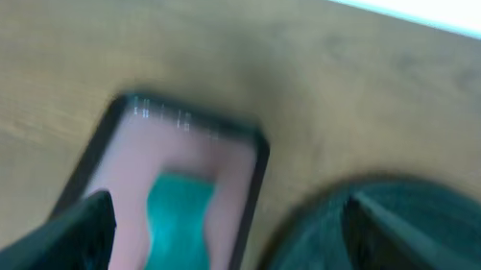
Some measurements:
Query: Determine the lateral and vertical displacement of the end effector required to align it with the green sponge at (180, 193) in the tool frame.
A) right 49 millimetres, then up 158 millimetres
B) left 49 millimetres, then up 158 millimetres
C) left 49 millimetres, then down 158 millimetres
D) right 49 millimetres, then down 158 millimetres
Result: C)
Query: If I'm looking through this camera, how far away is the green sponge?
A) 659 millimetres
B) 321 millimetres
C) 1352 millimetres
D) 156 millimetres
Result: B)
